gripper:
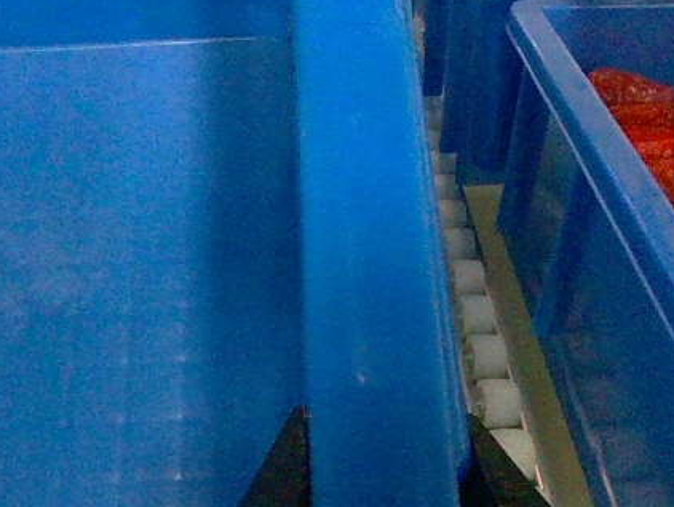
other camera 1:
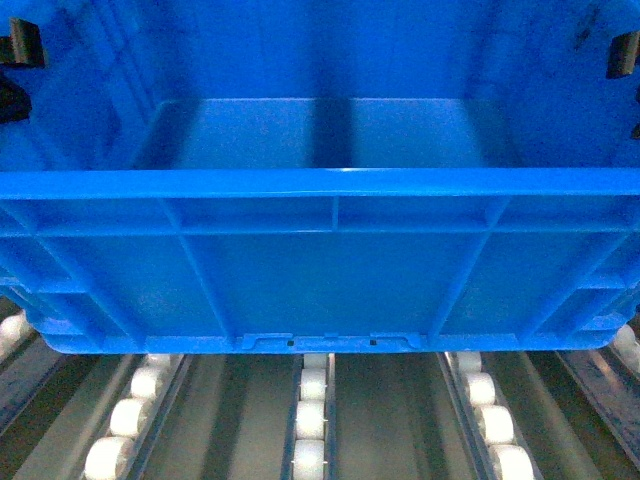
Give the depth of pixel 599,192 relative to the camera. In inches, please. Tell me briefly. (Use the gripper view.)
Close to 11.2 inches.
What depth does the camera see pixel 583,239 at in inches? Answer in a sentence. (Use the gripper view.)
The camera is 11.5 inches from pixel 583,239.
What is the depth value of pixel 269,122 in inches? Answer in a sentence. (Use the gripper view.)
It's 10.9 inches away.
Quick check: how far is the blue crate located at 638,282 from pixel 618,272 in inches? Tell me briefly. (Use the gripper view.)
About 0.7 inches, straight-line.
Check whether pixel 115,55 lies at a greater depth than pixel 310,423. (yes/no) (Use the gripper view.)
yes
